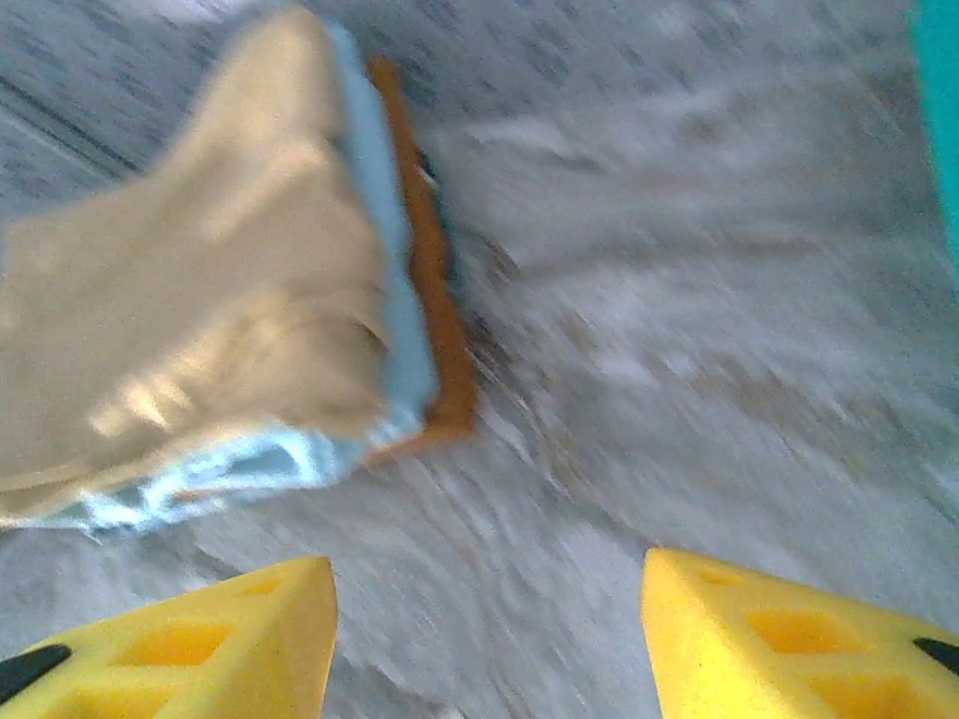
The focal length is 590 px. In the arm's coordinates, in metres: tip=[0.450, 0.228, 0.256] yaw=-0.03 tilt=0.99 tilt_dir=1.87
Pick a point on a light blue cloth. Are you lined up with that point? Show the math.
Light blue cloth: at (274, 460)
Spot straight below the gripper: (704, 628)
Gap right in the image ≈ -0.190 m
Gap up in the image ≈ 0.086 m
Image right, in the arm's axes = (cos(yaw), sin(yaw)) = (cos(-0.03), sin(-0.03)) = (1.000, -0.030)
Image up, in the arm's axes = (-sin(yaw), cos(yaw)) = (0.030, 1.000)
Move = gap right · image right + gap up · image up = -0.190 · (1.000, -0.030) + 0.086 · (0.030, 1.000) = (-0.187, 0.092) m
Target = tip + move = (0.450, 0.228) + (-0.187, 0.092) = (0.263, 0.320) m
Length of the move = √((-0.187)² + 0.092²) = 0.208 m
Lined up (within 0.02 m)? 0.208 ≥ 0.02, so no
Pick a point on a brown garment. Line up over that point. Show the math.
Brown garment: at (191, 307)
Spot straight below the gripper: (704, 628)
Gap right in the image ≈ -0.210 m
Gap up in the image ≈ 0.159 m
Image right, in the arm's axes = (cos(yaw), sin(yaw)) = (cos(-0.03), sin(-0.03)) = (1.000, -0.030)
Image up, in the arm's axes = (-sin(yaw), cos(yaw)) = (0.030, 1.000)
Move = gap right · image right + gap up · image up = -0.210 · (1.000, -0.030) + 0.159 · (0.030, 1.000) = (-0.205, 0.165) m
Target = tip + move = (0.450, 0.228) + (-0.205, 0.165) = (0.245, 0.393) m
Length of the move = √((-0.205)² + 0.165²) = 0.263 m
Lined up before the move (within 0.02 m)? 0.263 ≥ 0.02, so no
